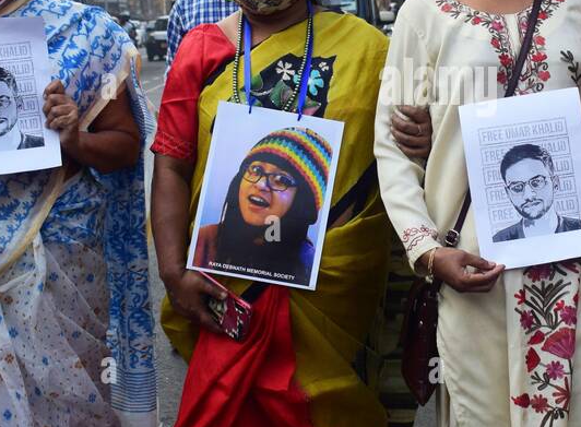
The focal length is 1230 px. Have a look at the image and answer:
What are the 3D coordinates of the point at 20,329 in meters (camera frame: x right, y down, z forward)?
(-0.61, 0.26, 2.94)

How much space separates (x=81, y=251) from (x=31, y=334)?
0.82 ft

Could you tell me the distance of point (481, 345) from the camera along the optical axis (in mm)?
2570

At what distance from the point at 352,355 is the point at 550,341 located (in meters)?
0.56

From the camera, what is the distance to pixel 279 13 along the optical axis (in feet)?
9.57

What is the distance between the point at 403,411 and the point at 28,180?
3.45 ft

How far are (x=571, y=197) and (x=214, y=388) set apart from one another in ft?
2.96

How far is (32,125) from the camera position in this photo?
2.97 metres

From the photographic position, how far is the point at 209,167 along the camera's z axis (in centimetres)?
284

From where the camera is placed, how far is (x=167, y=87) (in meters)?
2.98

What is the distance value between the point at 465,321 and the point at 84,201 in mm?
1040

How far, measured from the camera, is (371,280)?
9.63 feet

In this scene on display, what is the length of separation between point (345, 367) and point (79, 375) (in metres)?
0.65

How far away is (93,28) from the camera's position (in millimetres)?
3155

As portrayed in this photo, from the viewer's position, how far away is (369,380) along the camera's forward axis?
3.00 metres

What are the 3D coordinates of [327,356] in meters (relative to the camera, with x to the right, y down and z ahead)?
(0.09, 0.32, 2.83)

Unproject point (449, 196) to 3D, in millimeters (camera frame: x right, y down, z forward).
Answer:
(341, -37, 2621)

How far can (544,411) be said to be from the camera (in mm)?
2503
